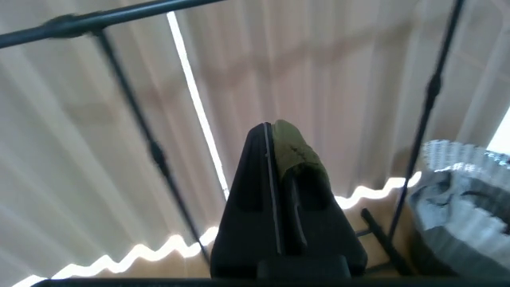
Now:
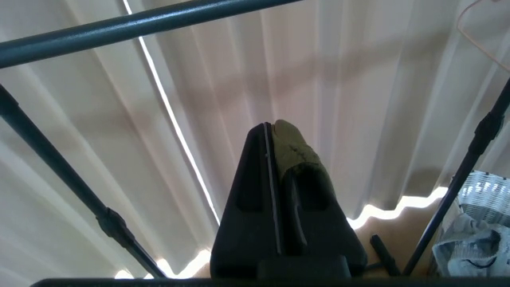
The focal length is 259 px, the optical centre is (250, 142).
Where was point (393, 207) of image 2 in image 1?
[381, 187]
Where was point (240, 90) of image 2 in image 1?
[247, 69]
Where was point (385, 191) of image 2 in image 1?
[373, 173]
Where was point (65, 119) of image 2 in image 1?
[109, 90]
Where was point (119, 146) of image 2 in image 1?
[148, 118]
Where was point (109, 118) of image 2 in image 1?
[142, 93]
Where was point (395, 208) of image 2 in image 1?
[383, 188]
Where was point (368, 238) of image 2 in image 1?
[359, 213]
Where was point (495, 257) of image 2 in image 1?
[453, 197]
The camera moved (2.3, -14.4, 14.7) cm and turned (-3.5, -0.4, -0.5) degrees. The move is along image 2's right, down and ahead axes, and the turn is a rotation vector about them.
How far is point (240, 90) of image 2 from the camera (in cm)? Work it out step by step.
Match in image 1: (247, 69)
Lens distortion: small
With the camera's turn undone = (247, 69) rotated by (3.5, 0.4, 0.5) degrees = (249, 52)
Shift in y = 52 − 90 = -38 px
Pixels from centre = 52 − 142 = -90 px
Depth = (focal length × move down − pixels from centre × move ahead) / shift = (259 × (-14.4) − (-90) × 14.7) / (-38) = (-3729.6 − (-1323)) / (-38) = -2406.6 / (-38) = 63.3 cm
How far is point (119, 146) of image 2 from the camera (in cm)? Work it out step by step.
Match in image 1: (148, 118)
Lens distortion: small
With the camera's turn undone = (148, 118) rotated by (3.5, 0.4, 0.5) degrees = (150, 101)
Shift in y = 101 − 146 = -45 px
Pixels from centre = 101 − 142 = -41 px
Depth = (focal length × move down − pixels from centre × move ahead) / shift = (259 × (-14.4) − (-41) × 14.7) / (-45) = (-3729.6 − (-602.7)) / (-45) = -3126.9 / (-45) = 69.5 cm
